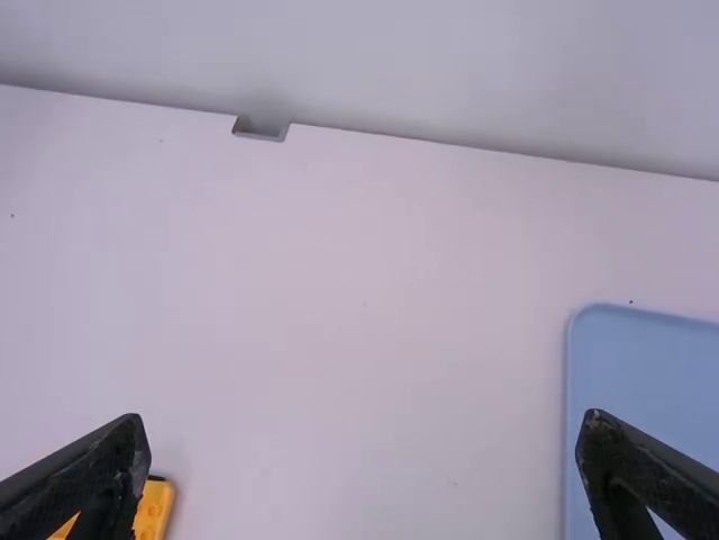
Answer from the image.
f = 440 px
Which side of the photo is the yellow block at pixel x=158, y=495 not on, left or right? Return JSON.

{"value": "right"}

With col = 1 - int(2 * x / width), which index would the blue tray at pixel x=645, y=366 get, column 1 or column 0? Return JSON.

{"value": "column 0"}

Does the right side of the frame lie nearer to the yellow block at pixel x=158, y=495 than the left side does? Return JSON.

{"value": "no"}

